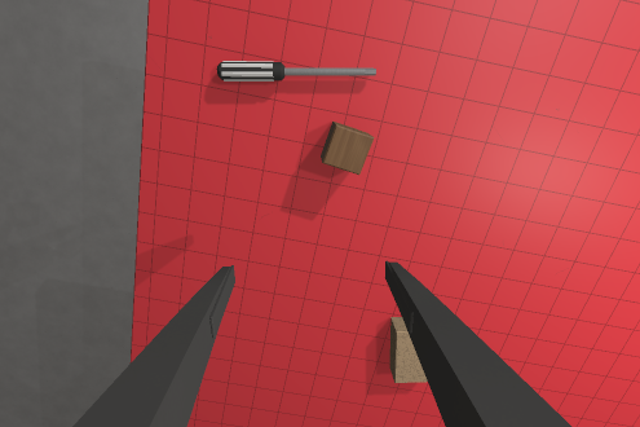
**To grab the block at <347, 148>, do I steer left or right?**
right

**To grab the screwdriver at <278, 71>, do I steer left or right?**
left

**To grab the box at <404, 355>, do I steer left or right?**
right

**To grab pixel <259, 256>, do I steer left or right?**
left

**To grab pixel <468, 285>, do I steer left or right?**
right

**To grab pixel <639, 57>, do I steer left or right?**
right

